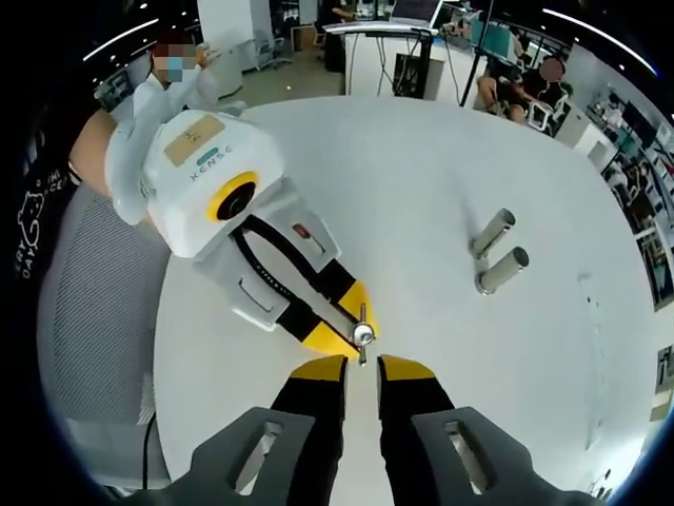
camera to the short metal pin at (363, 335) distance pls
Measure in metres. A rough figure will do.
Roughly 0.13 m.
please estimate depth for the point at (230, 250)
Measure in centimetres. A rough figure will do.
Roughly 12 cm.
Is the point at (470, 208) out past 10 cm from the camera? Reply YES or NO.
YES.
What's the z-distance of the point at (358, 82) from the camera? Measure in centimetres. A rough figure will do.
Roughly 143 cm.
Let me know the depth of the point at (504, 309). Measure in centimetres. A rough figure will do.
Roughly 19 cm.
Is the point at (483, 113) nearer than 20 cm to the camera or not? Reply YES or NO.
NO.
